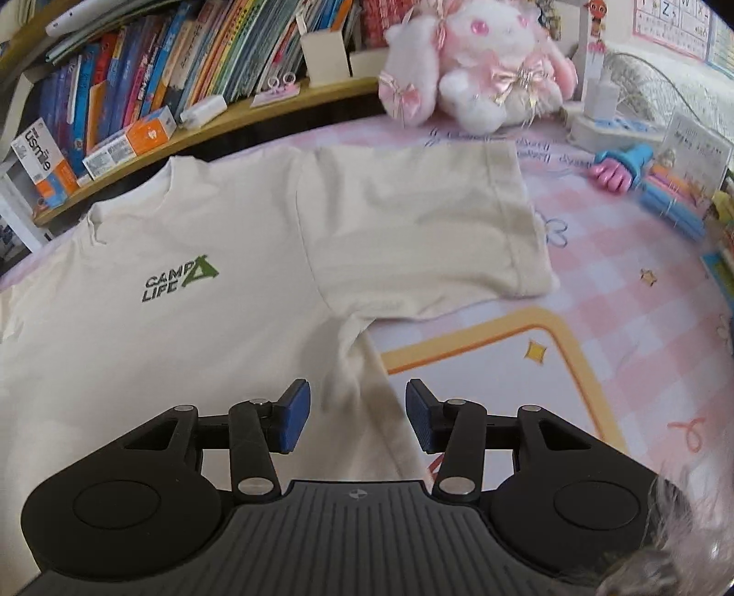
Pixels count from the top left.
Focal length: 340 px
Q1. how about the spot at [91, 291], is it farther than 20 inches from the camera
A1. no

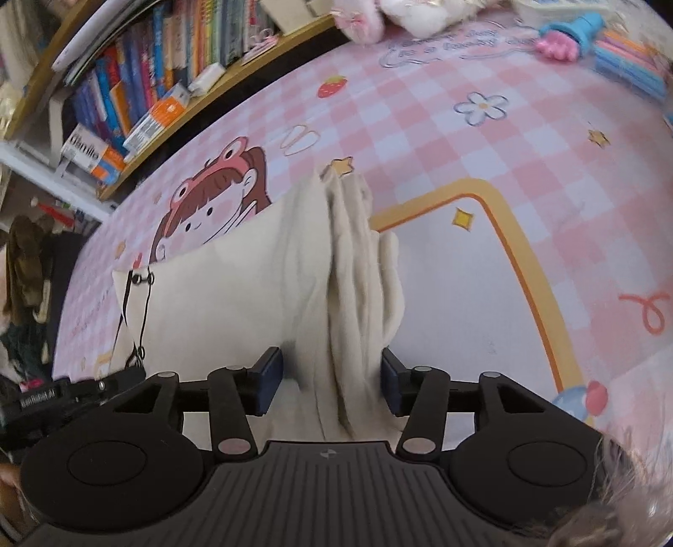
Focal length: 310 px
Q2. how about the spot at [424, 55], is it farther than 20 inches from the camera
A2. no

